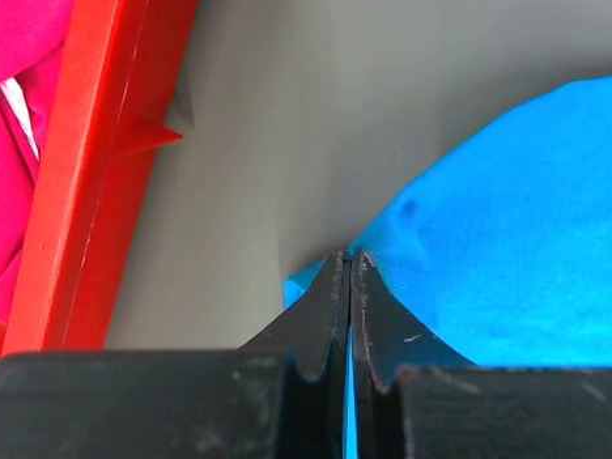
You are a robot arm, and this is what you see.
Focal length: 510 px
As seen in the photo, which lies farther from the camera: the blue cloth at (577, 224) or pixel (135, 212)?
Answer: Pixel (135, 212) is further away.
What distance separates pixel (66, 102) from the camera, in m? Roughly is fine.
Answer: 0.14 m.
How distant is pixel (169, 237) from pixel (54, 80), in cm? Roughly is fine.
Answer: approx 9 cm
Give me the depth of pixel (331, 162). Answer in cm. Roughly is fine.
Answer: It's roughly 21 cm from the lens.
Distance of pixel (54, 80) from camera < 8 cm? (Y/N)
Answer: N
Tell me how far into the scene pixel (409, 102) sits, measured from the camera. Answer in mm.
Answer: It's roughly 192 mm from the lens.
